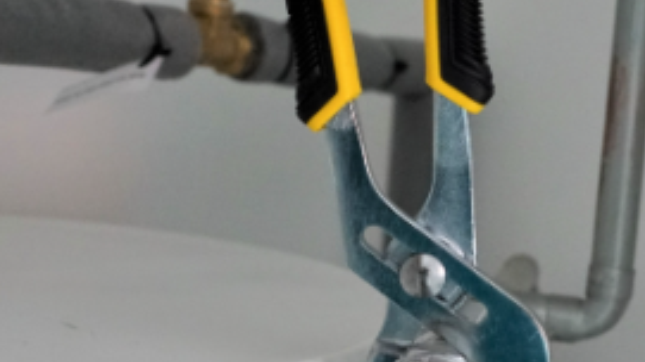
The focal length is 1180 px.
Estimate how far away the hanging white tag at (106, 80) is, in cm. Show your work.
Edges: (52, 100), (160, 68)
Actual size ≈ 5.7 cm
Apparent size = sqrt((160 - 52)^2 + (100 - 68)^2) = 113 px
Distance = focal length * actual size / apparent size = 1180 * 5.7 / 113 = 59.5 cm
